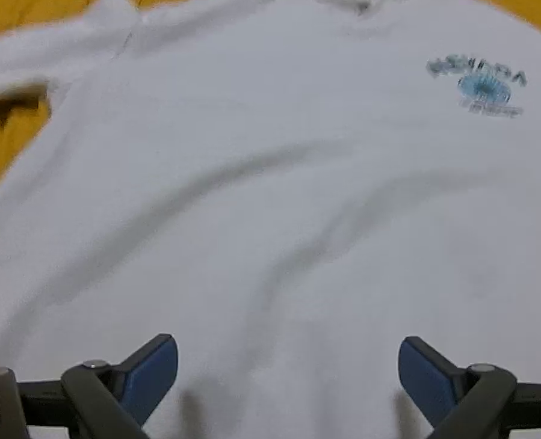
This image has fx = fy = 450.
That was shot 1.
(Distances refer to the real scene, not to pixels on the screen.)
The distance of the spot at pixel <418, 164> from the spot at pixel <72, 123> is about 25.3 cm.
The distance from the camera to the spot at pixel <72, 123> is 31.7 cm.
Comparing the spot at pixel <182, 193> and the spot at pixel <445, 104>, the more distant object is the spot at pixel <445, 104>.
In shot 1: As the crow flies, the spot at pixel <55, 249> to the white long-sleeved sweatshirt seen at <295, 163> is 15.1 cm.
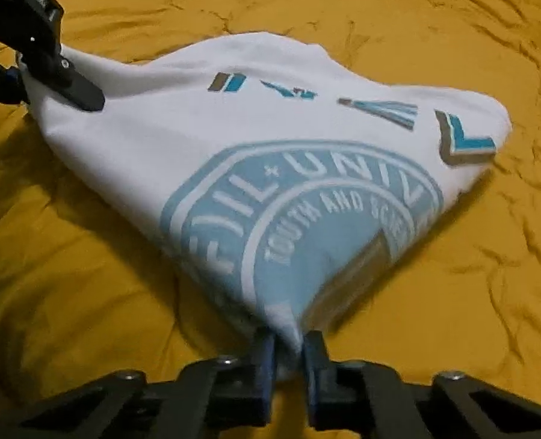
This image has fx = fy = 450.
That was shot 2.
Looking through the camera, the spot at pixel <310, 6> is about 62.8 cm away.
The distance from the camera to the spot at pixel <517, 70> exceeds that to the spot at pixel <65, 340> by 54.7 cm.
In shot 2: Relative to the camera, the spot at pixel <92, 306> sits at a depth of 18.2 cm.
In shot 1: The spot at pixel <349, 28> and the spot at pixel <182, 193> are 27.4 cm apart.
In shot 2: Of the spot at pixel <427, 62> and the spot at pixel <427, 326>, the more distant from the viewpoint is the spot at pixel <427, 62>.
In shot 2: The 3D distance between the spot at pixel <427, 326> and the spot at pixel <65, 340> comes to 16.8 cm.
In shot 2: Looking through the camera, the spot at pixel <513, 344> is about 20.2 cm away.
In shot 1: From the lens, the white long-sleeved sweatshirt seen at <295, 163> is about 27.4 cm away.
